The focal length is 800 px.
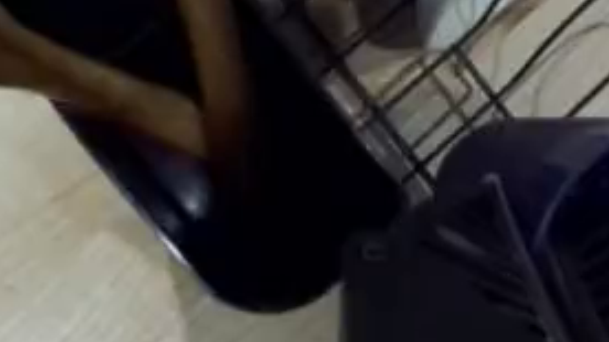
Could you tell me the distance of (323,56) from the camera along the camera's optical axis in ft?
1.091

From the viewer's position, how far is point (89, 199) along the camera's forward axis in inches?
12.28

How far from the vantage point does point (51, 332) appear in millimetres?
306

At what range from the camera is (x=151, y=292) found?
1.035ft

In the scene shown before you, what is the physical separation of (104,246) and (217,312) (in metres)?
0.051

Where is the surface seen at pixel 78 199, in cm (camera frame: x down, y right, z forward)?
(1.1, -8.7, 31.1)

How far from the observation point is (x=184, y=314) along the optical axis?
318mm

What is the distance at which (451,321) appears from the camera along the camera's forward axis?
14.0 centimetres

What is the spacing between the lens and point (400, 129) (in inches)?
13.41

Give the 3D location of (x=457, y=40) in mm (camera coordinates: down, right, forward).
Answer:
(-54, 64, 332)

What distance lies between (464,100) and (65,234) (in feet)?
0.575

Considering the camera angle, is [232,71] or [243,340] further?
[243,340]

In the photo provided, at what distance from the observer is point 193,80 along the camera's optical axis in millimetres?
218

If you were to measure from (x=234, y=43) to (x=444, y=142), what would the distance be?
146 millimetres

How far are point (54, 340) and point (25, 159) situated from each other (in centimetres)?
6.9

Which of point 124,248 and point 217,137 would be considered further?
point 124,248

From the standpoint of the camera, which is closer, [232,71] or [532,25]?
[232,71]

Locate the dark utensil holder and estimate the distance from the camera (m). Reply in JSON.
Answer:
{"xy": [221, 188], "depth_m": 0.243}
